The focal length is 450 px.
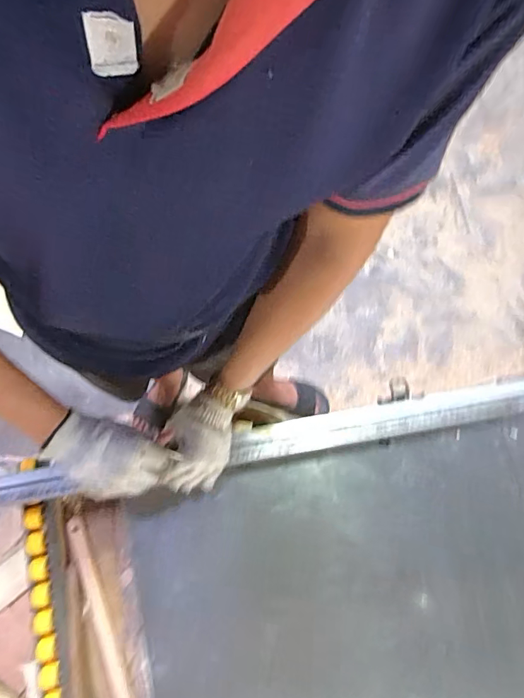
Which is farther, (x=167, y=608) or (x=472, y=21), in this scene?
(x=167, y=608)

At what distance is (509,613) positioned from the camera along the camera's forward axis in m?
0.62

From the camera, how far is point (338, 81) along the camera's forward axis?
0.24 m

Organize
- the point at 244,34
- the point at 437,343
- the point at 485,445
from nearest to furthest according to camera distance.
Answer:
the point at 244,34 < the point at 485,445 < the point at 437,343

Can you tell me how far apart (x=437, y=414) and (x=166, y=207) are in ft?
1.71

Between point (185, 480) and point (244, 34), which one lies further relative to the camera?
point (185, 480)

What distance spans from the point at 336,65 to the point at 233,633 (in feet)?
2.09

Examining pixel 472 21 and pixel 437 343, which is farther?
pixel 437 343

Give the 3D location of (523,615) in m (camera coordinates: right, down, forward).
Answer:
(0.355, 0.373, 0.629)

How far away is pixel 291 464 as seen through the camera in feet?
2.15

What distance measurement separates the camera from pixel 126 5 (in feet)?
0.58

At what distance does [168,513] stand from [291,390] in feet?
2.48

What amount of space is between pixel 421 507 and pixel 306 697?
0.992ft

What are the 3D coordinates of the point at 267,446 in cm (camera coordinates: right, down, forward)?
(0.3, 14.0, 61.5)

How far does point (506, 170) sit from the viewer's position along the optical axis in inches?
64.90

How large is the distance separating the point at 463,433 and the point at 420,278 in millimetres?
878

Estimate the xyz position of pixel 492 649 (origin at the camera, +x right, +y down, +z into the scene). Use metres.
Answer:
(0.304, 0.408, 0.602)

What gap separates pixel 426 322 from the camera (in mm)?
1470

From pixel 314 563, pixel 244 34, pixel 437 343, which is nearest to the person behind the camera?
pixel 244 34

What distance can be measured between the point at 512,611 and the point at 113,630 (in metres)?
0.56

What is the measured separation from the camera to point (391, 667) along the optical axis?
1.917 feet

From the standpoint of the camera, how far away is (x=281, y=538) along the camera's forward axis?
631mm

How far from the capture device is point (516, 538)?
0.67 metres
